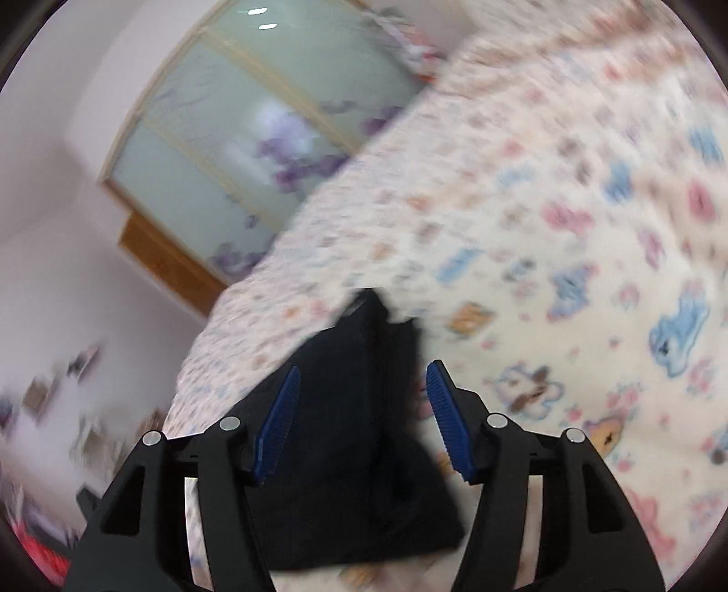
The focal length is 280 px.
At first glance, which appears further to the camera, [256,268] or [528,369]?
[256,268]

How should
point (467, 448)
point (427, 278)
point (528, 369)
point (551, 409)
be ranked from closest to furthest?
point (467, 448)
point (551, 409)
point (528, 369)
point (427, 278)

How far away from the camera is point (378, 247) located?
377mm

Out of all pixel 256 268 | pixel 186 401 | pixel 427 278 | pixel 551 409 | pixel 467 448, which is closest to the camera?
pixel 467 448

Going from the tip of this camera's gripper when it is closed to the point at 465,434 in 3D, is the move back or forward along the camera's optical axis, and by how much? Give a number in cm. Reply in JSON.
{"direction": "back", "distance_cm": 5.9}

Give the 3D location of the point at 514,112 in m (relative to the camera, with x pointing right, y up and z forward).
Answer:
(0.224, 0.274, 0.306)

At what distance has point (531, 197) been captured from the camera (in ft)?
0.689

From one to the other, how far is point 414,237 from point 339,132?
1842 mm

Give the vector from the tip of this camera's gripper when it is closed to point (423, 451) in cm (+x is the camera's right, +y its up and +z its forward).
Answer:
(3.5, -5.8, 2.1)

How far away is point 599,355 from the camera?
106 millimetres

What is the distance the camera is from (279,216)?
6.837 feet

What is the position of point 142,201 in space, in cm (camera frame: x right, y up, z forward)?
(-200.9, 85.9, 182.8)

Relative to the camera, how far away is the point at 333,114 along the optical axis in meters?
1.695

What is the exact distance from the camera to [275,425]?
0.258ft

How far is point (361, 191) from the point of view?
2.246 feet

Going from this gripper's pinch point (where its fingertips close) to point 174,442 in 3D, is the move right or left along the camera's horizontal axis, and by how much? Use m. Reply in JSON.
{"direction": "left", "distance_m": 0.060}

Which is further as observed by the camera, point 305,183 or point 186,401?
point 305,183

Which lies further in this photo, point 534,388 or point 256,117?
point 256,117

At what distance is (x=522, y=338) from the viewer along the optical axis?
0.153 meters

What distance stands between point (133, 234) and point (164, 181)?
120.4 cm

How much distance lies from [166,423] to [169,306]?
2.722 m

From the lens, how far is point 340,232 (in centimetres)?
59.2

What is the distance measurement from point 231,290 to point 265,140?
1244 mm

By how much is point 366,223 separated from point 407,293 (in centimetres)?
25.1

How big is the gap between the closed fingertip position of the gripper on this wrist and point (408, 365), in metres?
0.087

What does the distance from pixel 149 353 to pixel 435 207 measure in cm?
309.6

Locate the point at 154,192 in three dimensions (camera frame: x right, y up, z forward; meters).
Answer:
(-1.834, 0.905, 1.812)
